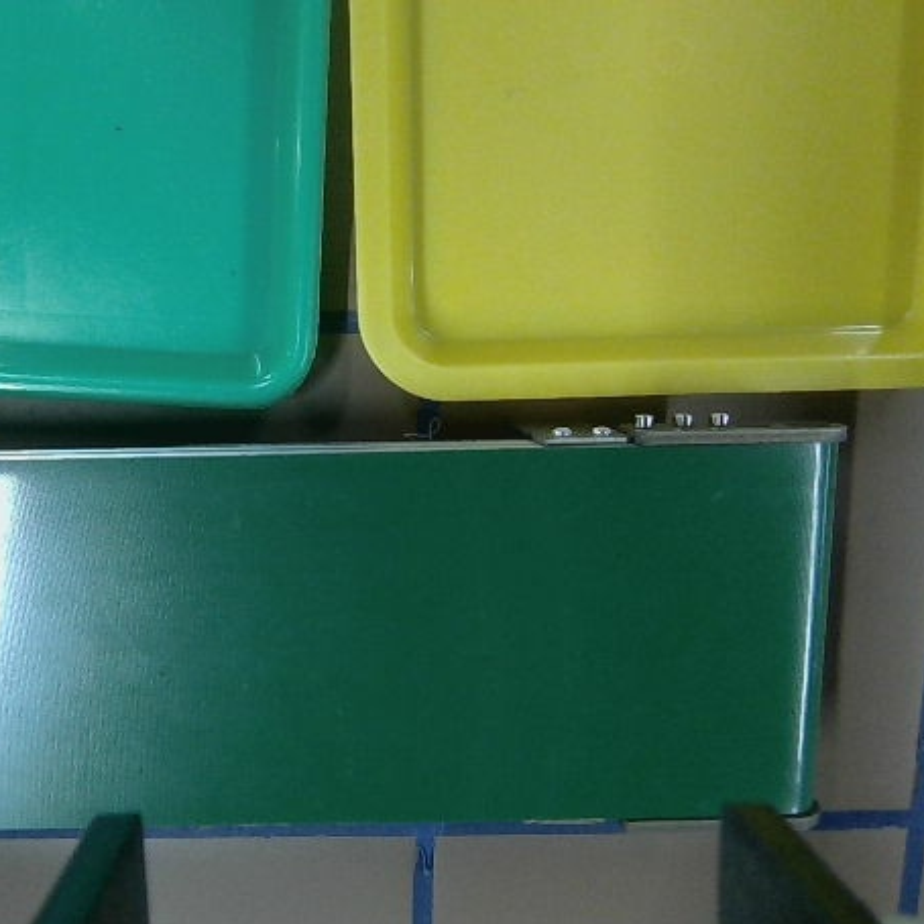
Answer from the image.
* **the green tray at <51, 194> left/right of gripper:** Left
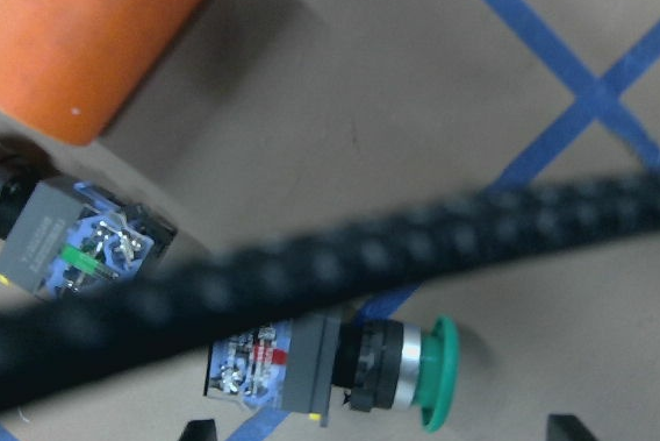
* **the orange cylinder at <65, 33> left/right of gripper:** Left
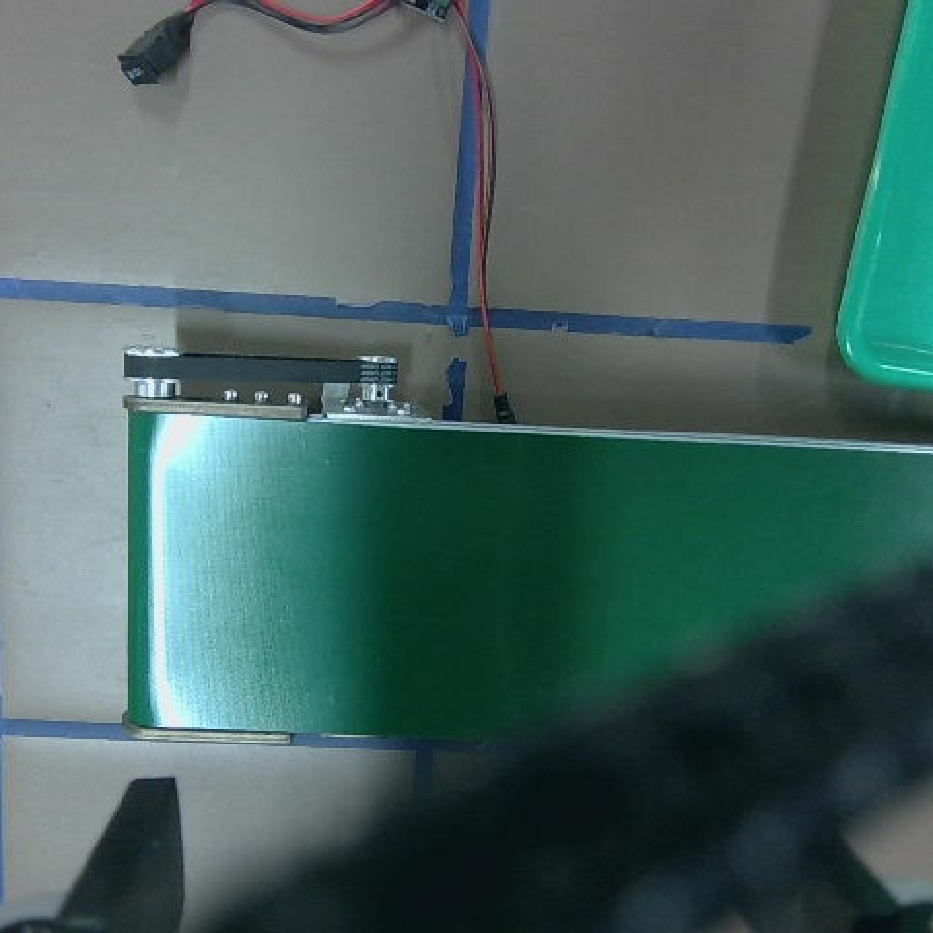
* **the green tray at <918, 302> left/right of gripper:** Right
